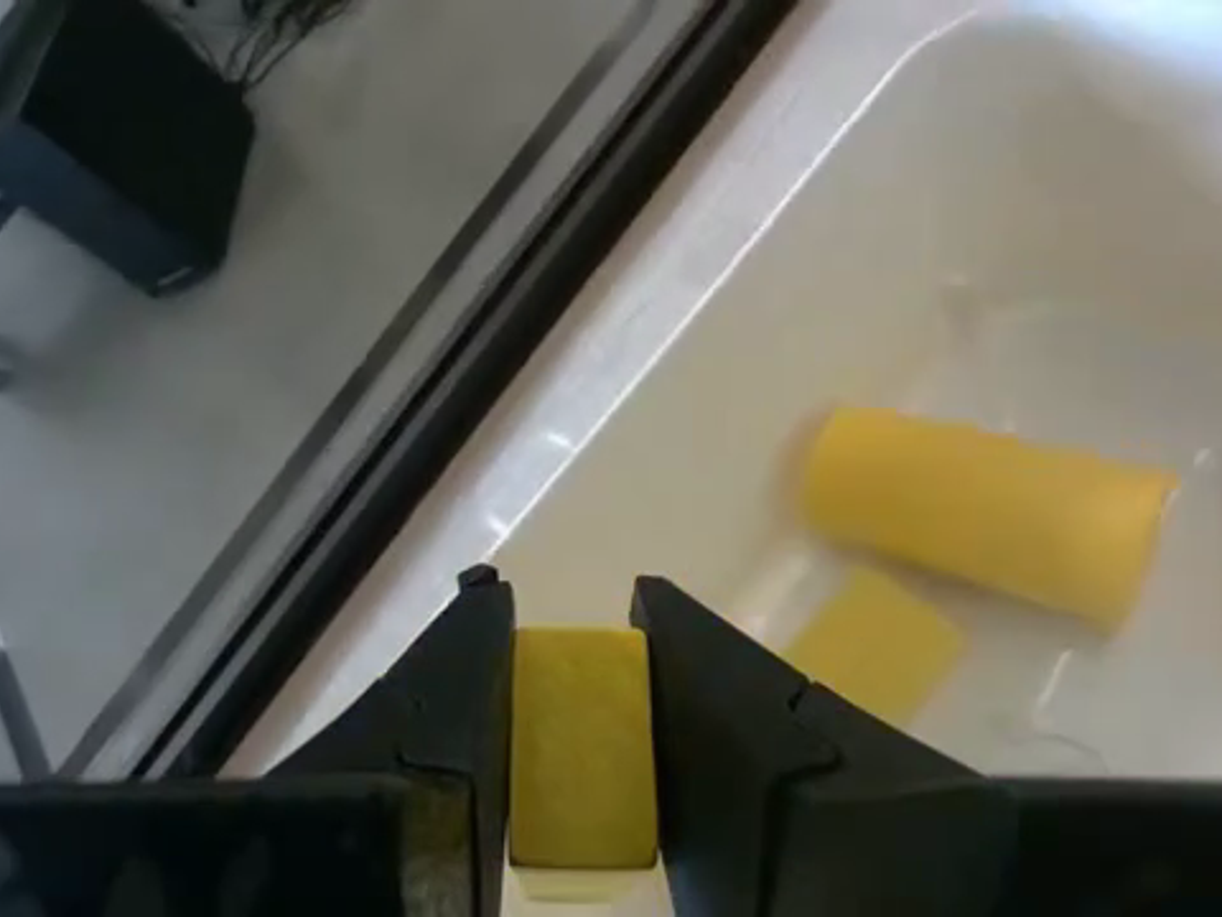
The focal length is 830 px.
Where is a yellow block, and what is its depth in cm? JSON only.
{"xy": [1001, 510], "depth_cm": 15.1}
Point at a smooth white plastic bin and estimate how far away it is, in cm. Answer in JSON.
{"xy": [1017, 271], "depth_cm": 17.6}
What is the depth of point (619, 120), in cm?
27.7
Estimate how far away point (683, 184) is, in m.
0.270
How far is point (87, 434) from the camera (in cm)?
203.1
